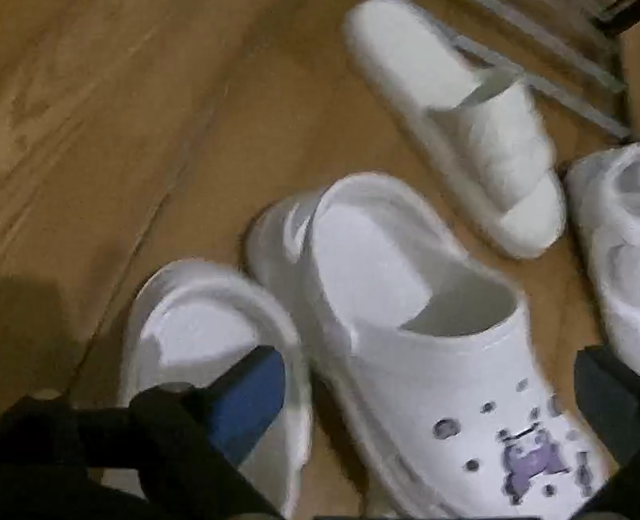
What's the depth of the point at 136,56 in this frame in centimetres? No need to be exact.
39 cm.
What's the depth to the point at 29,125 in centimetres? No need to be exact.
34 cm.
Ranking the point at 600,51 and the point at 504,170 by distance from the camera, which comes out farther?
The point at 600,51.
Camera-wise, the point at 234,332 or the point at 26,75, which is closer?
The point at 234,332.
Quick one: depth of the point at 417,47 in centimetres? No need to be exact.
48 cm.
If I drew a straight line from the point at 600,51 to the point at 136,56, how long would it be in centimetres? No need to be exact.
59 cm.
